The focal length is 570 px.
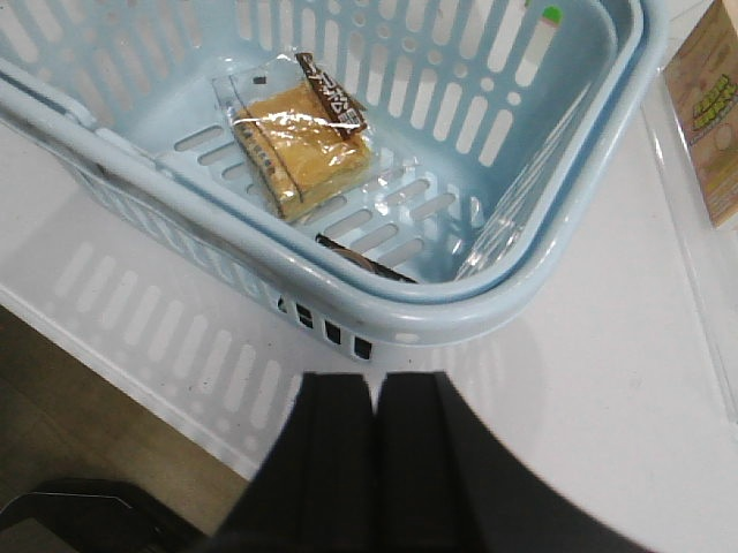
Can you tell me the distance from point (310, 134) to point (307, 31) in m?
0.085

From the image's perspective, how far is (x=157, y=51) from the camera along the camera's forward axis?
1.320 feet

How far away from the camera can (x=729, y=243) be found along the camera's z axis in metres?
0.427

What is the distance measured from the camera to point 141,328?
36.7 centimetres

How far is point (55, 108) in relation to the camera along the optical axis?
0.217 meters

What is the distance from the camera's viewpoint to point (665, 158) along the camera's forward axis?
456mm

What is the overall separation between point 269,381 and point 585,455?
0.661ft

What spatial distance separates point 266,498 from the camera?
0.250 ft

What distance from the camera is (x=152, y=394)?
0.350 m

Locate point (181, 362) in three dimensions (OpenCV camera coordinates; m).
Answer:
(-0.116, 0.063, 0.360)

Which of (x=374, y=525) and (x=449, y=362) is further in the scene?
(x=449, y=362)

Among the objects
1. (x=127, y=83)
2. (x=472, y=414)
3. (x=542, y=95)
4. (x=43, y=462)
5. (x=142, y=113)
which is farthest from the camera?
(x=43, y=462)

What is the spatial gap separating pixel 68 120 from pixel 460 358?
264mm

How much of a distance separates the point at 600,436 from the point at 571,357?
51 millimetres

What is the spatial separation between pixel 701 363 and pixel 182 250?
354 millimetres

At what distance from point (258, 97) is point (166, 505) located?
0.830m

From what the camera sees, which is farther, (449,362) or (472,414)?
(449,362)

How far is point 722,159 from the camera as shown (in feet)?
1.355

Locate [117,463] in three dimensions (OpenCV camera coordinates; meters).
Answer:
(-0.440, 0.356, 1.016)

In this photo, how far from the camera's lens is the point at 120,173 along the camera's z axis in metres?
0.202

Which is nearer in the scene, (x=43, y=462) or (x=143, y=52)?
(x=143, y=52)

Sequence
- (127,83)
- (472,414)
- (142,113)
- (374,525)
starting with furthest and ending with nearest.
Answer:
(142,113) > (127,83) > (472,414) > (374,525)

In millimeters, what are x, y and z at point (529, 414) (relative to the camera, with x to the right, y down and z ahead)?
(104, 96, 362)
